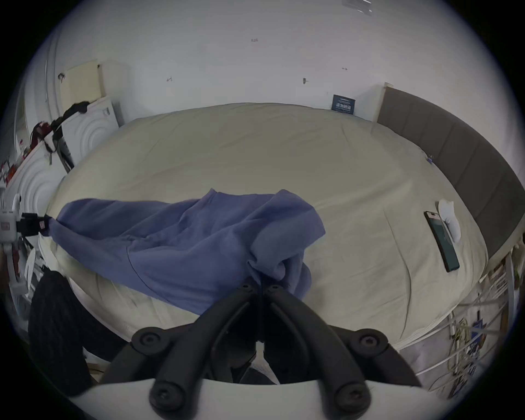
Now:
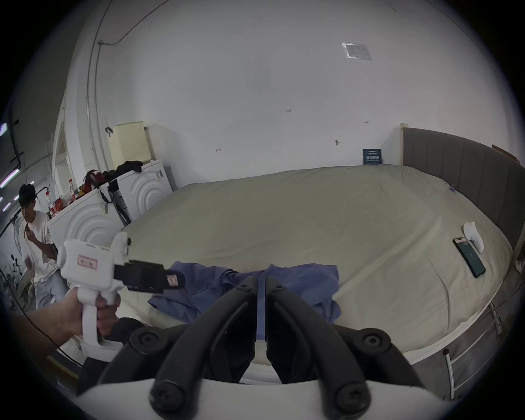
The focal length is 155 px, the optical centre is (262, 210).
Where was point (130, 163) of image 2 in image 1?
[77, 105]
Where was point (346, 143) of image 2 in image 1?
[315, 86]
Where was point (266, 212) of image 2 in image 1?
[190, 138]
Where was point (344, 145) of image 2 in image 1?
[313, 86]
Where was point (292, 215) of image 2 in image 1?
[216, 141]
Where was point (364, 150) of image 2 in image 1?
[335, 96]
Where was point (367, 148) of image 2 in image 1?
[339, 95]
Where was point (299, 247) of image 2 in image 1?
[204, 176]
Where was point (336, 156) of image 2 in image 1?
[301, 95]
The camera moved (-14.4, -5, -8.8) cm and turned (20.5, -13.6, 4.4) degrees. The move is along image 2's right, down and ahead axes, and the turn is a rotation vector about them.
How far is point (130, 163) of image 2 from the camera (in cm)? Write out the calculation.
In image 1: (77, 105)
Lens distortion: too large to triangulate
Depth ≈ 97.6 cm
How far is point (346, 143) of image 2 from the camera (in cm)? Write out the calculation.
In image 1: (315, 86)
Lens distortion: too large to triangulate
Depth ≈ 103.5 cm
